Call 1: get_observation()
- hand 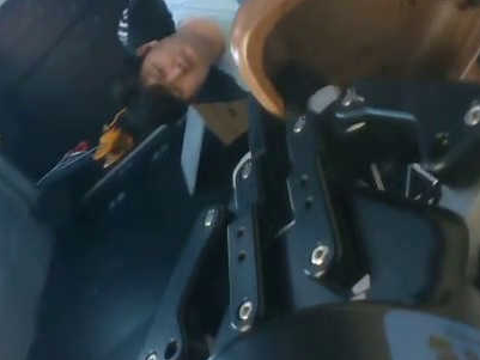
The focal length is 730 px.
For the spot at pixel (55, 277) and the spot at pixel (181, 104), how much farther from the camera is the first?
around 232 cm
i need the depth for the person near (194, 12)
around 193 cm
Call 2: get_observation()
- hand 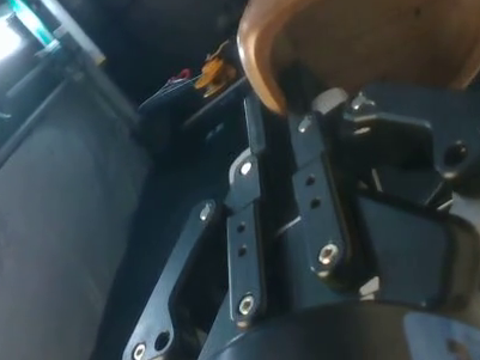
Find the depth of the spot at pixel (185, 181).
around 435 cm
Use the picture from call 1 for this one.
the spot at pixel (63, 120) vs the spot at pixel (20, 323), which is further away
the spot at pixel (63, 120)
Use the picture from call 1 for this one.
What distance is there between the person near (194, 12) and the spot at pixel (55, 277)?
around 280 cm
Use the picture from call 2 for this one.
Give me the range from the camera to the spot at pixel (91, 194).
around 402 cm
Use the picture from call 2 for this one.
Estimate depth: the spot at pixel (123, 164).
around 472 cm
